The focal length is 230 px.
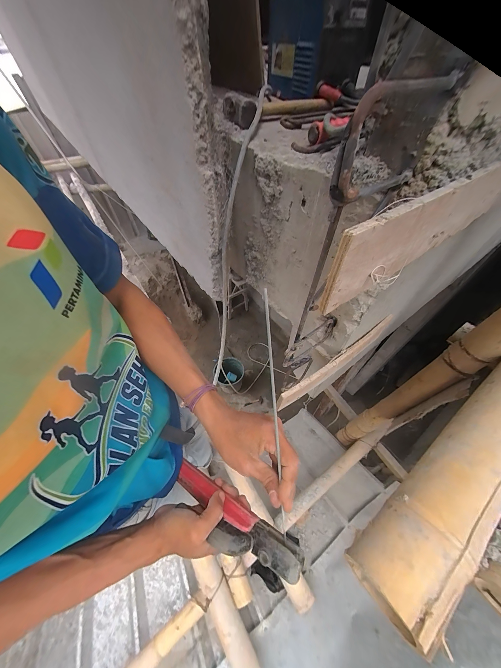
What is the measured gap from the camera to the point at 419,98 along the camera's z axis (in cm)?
24.8

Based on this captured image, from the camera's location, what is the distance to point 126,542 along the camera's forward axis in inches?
10.57

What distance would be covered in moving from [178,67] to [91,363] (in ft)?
1.451

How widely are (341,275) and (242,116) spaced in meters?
0.494

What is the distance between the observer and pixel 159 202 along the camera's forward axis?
723 mm

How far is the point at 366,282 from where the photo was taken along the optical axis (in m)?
0.293

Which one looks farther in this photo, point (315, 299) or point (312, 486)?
point (312, 486)

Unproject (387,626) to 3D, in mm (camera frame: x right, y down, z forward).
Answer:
(455, 972, 761)

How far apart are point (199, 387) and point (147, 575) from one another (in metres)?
1.487

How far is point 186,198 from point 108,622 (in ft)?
5.977

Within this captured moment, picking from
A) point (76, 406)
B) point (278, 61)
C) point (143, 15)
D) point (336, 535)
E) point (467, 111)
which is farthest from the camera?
point (336, 535)

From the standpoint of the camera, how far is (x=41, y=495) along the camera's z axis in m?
0.195

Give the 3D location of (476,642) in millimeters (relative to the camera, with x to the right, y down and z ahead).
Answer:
(619, 845, 627)

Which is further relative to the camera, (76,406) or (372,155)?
(372,155)

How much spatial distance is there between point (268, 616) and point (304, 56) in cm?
191.2

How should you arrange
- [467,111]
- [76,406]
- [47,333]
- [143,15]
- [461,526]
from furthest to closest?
[143,15]
[461,526]
[467,111]
[76,406]
[47,333]

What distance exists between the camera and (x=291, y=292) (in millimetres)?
612

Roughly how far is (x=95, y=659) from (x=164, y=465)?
148.0 centimetres

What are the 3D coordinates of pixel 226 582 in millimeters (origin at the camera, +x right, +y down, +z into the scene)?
(-97, 1010, 930)

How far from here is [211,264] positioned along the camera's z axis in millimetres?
626

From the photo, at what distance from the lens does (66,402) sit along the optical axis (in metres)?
0.200

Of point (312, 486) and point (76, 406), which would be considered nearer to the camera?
point (76, 406)

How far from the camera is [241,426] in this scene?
0.906ft
